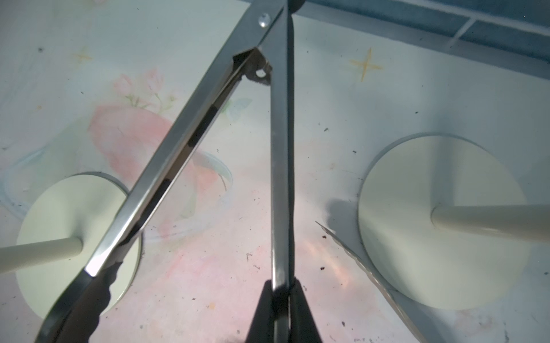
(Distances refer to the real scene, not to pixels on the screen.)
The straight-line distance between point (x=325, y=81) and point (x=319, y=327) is 22.0 cm.
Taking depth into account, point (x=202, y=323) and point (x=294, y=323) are 16.0 cm apart.
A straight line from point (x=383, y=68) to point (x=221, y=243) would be 23.2 cm long.
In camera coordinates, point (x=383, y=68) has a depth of 19.8 cm.
